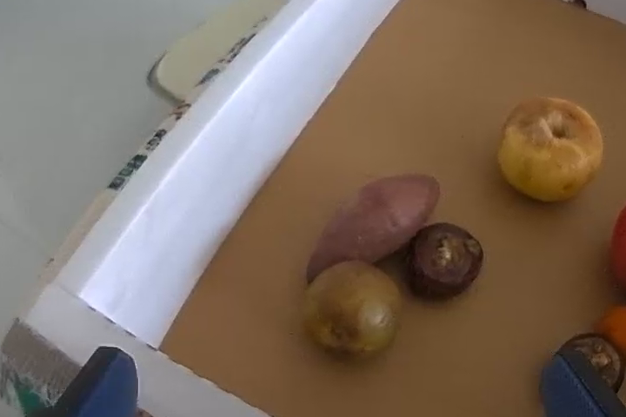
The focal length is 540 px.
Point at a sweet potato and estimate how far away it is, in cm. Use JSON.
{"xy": [384, 212], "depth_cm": 25.9}
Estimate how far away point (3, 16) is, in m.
1.329
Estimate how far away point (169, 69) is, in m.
0.803
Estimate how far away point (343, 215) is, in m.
0.265
